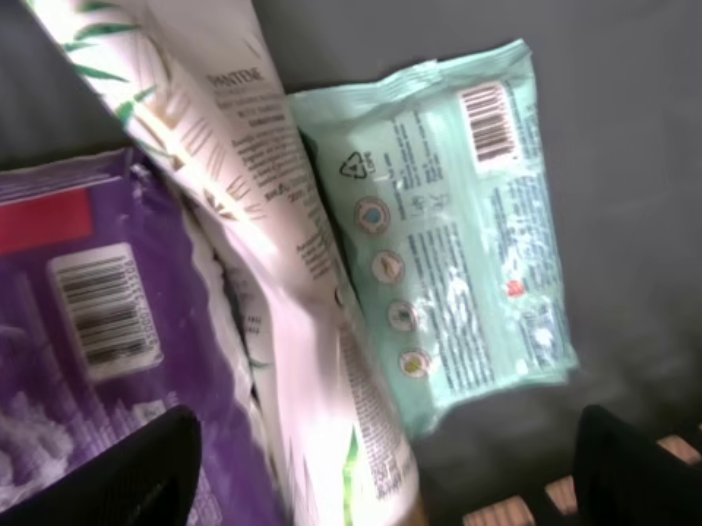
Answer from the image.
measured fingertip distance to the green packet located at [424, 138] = 0.105 m
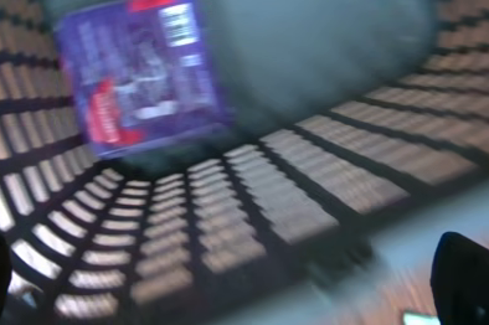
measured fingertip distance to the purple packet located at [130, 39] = 0.260 m
